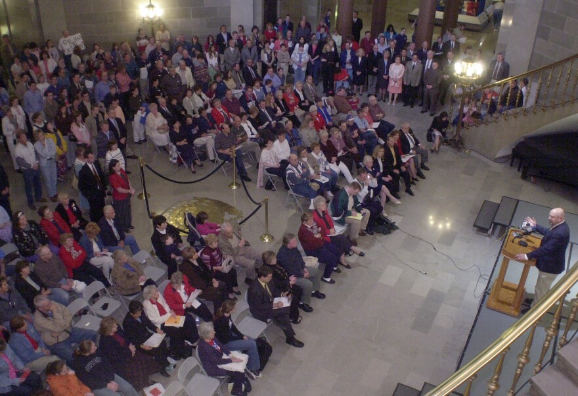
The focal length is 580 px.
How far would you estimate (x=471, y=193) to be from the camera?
37.0 ft

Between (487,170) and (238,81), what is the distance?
656cm

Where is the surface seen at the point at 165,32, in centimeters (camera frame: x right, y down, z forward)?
(-354, -474, 1661)

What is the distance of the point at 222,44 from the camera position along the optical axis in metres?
16.7

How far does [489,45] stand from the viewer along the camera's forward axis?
19.8 metres

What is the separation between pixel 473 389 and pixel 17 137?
8108 millimetres

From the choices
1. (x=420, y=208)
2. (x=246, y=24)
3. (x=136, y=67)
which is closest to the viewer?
(x=420, y=208)

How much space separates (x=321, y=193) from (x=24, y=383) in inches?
234

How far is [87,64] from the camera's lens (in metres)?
13.6

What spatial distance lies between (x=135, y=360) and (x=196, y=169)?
5.66 m

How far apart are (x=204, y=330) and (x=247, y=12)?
13471 millimetres

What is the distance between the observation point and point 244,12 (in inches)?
701

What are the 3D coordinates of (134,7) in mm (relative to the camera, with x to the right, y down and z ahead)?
(-4447, -5467, 16625)

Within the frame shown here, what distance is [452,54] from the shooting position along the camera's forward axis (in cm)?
1482

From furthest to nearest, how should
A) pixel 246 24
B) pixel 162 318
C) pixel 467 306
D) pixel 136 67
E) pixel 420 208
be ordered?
pixel 246 24, pixel 136 67, pixel 420 208, pixel 467 306, pixel 162 318

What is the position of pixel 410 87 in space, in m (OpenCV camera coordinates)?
(3.10, -2.81, 14.77)

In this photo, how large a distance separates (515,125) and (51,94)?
9.38 m

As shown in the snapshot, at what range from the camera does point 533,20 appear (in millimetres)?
13703

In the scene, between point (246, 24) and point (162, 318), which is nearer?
point (162, 318)

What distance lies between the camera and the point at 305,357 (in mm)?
7492

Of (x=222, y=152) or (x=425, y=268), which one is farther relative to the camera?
(x=222, y=152)

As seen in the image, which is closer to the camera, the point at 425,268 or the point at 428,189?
the point at 425,268

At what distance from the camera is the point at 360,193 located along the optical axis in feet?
32.3
